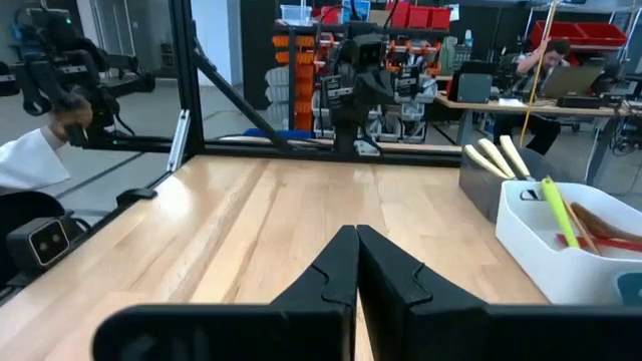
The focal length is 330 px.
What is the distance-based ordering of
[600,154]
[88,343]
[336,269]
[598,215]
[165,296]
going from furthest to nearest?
[600,154] → [598,215] → [165,296] → [88,343] → [336,269]

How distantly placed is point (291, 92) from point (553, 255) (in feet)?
8.095

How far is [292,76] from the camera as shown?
2576mm

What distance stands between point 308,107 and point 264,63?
180.8cm

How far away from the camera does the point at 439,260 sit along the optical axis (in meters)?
0.432

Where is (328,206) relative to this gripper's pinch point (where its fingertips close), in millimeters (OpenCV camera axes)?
(-1, 20, 454)

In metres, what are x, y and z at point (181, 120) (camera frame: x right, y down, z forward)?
(-0.318, -0.141, 0.725)

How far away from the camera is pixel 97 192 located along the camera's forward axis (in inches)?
95.48

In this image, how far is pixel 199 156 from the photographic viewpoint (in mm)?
769

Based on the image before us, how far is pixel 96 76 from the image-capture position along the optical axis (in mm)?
732

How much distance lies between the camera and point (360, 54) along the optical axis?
0.579m

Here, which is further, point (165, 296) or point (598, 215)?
point (598, 215)

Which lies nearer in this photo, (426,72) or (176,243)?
(176,243)

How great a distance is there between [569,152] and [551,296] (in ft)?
11.734

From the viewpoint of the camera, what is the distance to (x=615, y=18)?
149.30 inches

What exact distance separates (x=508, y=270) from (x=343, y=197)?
0.285 meters

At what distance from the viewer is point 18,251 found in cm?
35.5

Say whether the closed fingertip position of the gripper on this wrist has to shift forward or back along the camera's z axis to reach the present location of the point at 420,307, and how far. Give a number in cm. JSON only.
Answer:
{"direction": "back", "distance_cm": 5.2}

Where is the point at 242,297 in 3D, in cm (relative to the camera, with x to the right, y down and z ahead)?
(-8.9, 12.5, 35.7)

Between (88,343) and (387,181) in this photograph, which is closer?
(88,343)

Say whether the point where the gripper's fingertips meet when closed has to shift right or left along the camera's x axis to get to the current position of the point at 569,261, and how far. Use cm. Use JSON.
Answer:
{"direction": "right", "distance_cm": 24.3}

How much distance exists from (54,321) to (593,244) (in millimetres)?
611

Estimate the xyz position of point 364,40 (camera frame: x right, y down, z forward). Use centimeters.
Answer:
(7.3, -25.1, 57.0)

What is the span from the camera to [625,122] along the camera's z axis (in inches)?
94.14

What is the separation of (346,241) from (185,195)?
55.1cm

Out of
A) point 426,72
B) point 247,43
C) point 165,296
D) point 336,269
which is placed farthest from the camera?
point 247,43

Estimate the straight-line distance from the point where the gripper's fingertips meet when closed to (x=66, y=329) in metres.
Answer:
0.345
